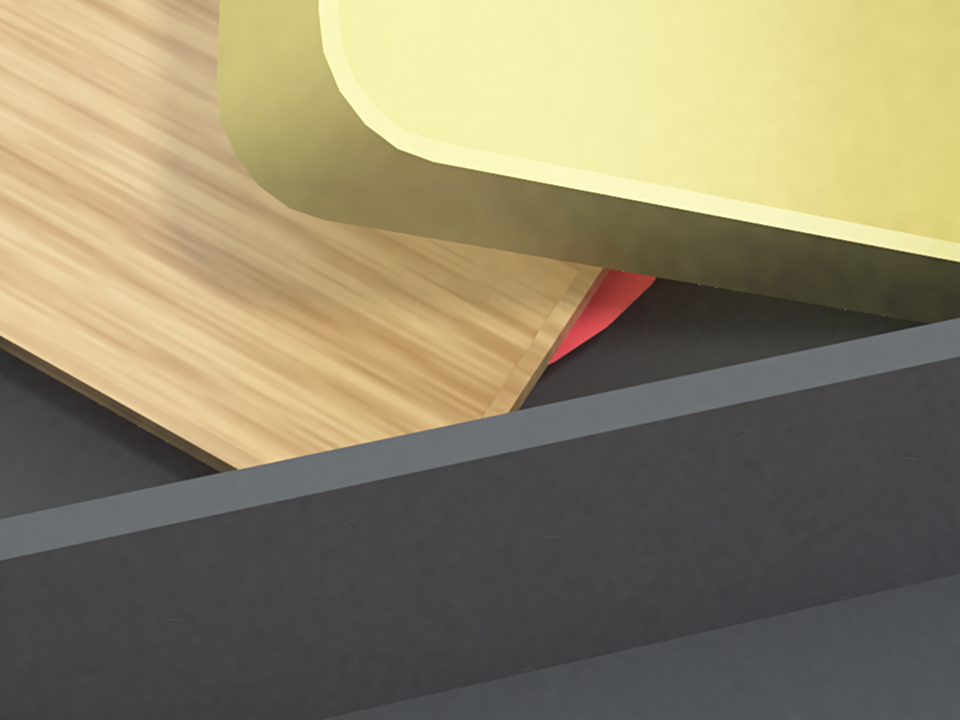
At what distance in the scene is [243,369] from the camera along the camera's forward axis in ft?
2.402

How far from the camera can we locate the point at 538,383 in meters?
0.768

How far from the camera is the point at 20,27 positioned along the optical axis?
791 millimetres

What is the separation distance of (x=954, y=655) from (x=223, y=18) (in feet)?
1.008

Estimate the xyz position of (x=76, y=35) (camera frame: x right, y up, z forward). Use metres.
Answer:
(-0.140, 0.112, 0.790)

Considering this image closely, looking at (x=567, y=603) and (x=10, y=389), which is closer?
(x=567, y=603)

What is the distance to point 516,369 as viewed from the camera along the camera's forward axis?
2.381 feet

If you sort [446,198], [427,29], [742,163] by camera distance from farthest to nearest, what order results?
1. [742,163]
2. [427,29]
3. [446,198]

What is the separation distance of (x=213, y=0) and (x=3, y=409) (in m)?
0.162

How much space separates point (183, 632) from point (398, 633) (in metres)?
0.071

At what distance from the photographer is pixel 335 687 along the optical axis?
2.265ft

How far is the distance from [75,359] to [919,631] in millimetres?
284

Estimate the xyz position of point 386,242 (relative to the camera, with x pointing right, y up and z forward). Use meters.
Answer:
(-0.031, 0.039, 0.755)

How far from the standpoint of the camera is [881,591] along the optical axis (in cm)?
74.1

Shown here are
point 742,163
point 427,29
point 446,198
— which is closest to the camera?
point 446,198

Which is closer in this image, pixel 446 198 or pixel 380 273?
pixel 446 198

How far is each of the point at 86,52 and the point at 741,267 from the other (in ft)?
0.801

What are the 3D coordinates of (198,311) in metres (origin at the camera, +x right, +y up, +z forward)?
(-0.092, 0.016, 0.741)

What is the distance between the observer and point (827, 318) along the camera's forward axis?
78.4 cm

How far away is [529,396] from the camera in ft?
2.511

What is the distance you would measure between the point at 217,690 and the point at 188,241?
0.162m

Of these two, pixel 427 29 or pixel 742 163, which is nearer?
pixel 427 29

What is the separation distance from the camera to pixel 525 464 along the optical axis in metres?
0.580
